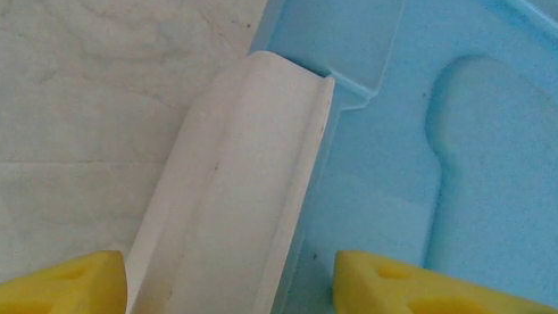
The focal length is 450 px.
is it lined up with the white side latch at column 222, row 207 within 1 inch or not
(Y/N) Y.
